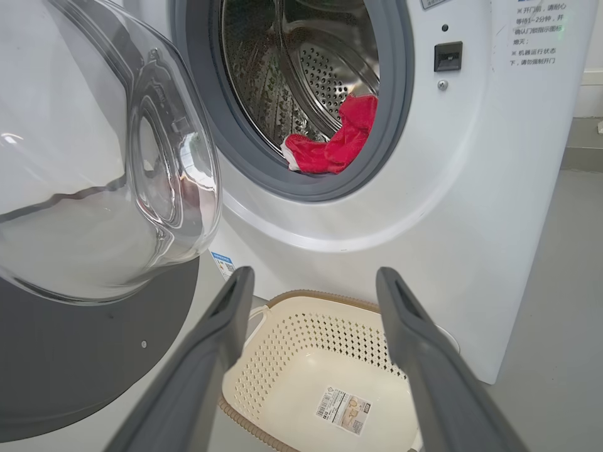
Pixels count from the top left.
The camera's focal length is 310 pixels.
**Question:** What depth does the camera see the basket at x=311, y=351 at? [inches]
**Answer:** 22.0in

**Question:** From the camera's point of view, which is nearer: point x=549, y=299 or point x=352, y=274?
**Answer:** Point x=352, y=274

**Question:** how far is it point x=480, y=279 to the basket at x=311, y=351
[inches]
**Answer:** 13.1in

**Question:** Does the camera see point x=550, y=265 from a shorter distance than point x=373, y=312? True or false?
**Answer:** False

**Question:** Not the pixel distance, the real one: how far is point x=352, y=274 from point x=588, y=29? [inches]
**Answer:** 13.8in

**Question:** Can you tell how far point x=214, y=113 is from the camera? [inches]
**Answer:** 17.9in

